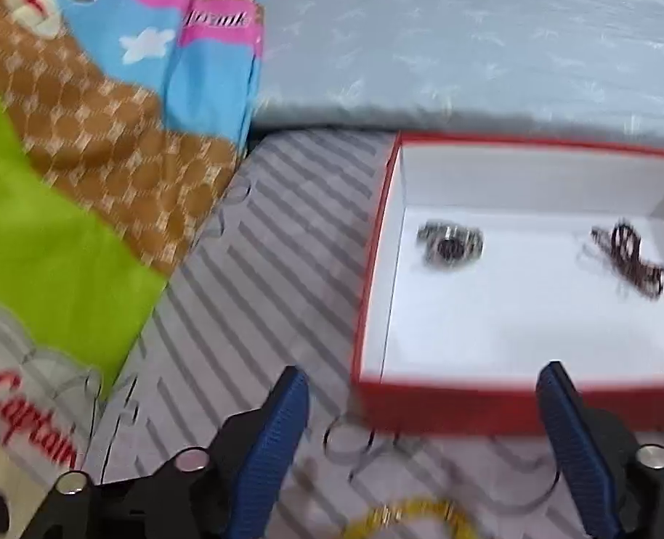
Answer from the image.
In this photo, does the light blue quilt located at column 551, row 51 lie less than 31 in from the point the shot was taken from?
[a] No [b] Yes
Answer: b
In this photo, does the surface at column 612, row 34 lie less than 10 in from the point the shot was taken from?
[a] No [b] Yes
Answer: a
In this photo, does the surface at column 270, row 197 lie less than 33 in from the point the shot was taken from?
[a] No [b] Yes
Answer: b
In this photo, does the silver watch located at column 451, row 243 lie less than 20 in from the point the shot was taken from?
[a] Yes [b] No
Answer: a
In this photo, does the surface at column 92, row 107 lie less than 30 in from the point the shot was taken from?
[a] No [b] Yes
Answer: b
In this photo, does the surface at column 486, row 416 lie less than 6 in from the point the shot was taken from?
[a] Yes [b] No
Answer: b
